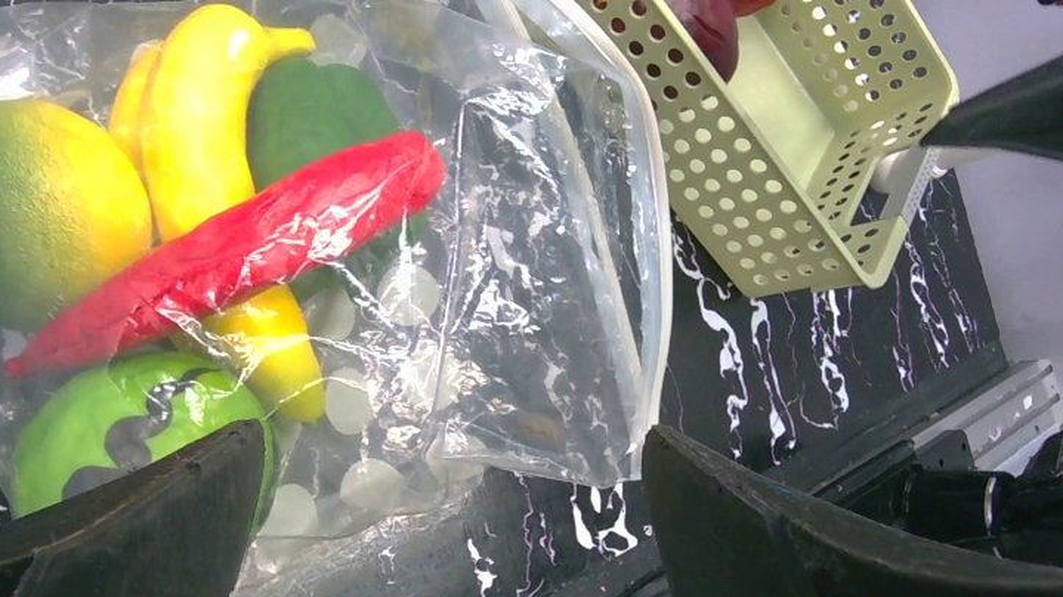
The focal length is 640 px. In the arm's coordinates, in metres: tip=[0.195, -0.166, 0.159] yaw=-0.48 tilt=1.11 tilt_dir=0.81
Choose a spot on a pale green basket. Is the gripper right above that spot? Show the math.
Pale green basket: at (778, 118)
Spot straight below the gripper: (318, 446)
Offset right in the image ≈ 0.345 m
Offset up in the image ≈ 0.243 m
Image right, in the arm's axes = (cos(yaw), sin(yaw)) = (cos(-0.48), sin(-0.48)) = (0.887, -0.462)
Image up, in the arm's axes = (-sin(yaw), cos(yaw)) = (0.462, 0.887)
Move = offset right × image right + offset up × image up = 0.345 × (0.887, -0.462) + 0.243 × (0.462, 0.887) = (0.418, 0.056) m
Target = tip + move = (0.195, -0.166) + (0.418, 0.056) = (0.613, -0.110) m
Length of the move = √(0.418² + 0.056²) = 0.422 m
Lined up (within 0.02 m)? 0.422 ≥ 0.02, so no
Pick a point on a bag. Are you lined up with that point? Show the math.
Bag: at (373, 277)
Spot straight below the gripper: (318, 446)
Offset right in the image ≈ 0.007 m
Offset up in the image ≈ 0.056 m
Image right, in the arm's axes = (cos(yaw), sin(yaw)) = (cos(-0.48), sin(-0.48)) = (0.887, -0.462)
Image up, in the arm's axes = (-sin(yaw), cos(yaw)) = (0.462, 0.887)
Move = offset right × image right + offset up × image up = 0.007 × (0.887, -0.462) + 0.056 × (0.462, 0.887) = (0.032, 0.046) m
Target = tip + move = (0.195, -0.166) + (0.032, 0.046) = (0.227, -0.120) m
Length of the move = √(0.032² + 0.046²) = 0.056 m
Lined up (within 0.02 m)? 0.056 ≥ 0.02, so no
